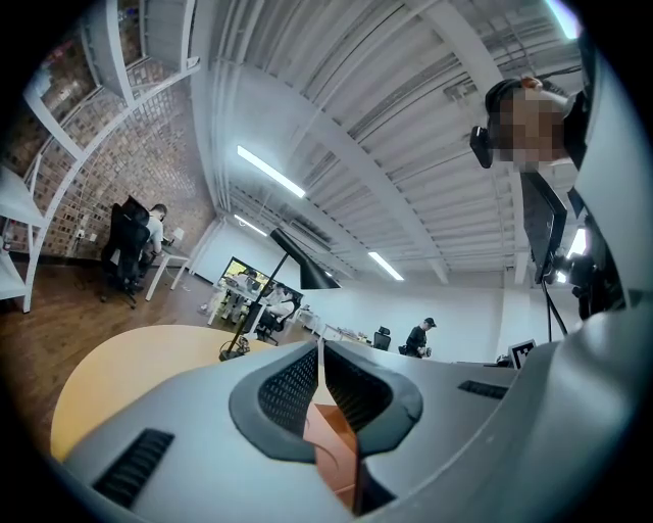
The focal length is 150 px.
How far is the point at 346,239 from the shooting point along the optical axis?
144.63 inches

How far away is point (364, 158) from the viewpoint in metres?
1.800

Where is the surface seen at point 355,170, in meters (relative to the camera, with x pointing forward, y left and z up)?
(1.851, -0.391, 1.143)

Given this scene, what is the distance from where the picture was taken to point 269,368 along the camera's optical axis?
0.200ft

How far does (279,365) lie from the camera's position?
6.4cm

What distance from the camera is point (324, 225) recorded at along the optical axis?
3.435 meters

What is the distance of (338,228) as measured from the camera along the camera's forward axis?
3551 mm

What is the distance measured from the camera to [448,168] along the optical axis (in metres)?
1.487

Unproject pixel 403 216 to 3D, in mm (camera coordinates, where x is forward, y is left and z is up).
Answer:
(2239, -1225, 645)

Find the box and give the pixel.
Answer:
[333,449]

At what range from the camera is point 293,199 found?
122.67 inches
